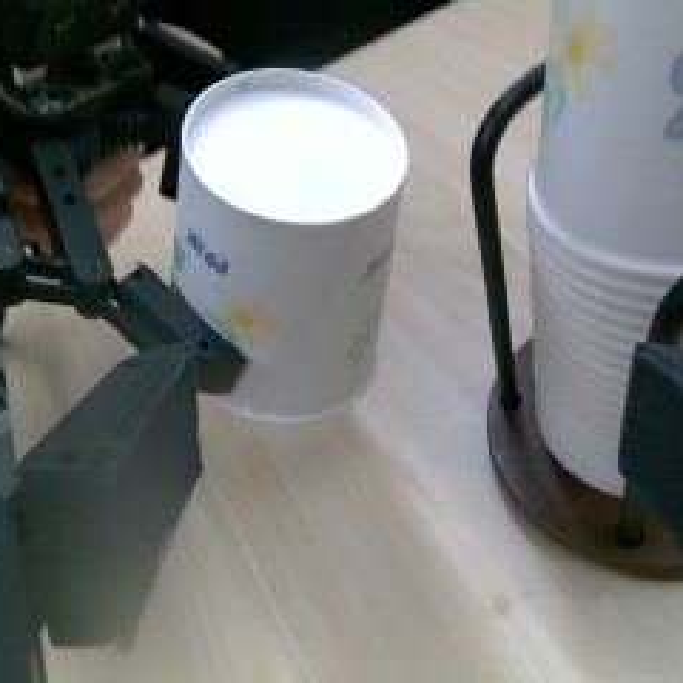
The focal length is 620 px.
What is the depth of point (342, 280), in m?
0.156
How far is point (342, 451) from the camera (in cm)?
25.4
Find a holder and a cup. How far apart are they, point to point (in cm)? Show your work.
Holder: pixel (604, 525), depth ≈ 19.6 cm
Cup: pixel (294, 160), depth ≈ 14.9 cm
Gap across the image ≈ 13.9 cm
Depth gap = 19.6 − 14.9 = 4.7 cm
Distance = √(gap across the image² + depth gap²) = √(13.9² + 4.7²) = 14.7 cm
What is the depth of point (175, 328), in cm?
16.4
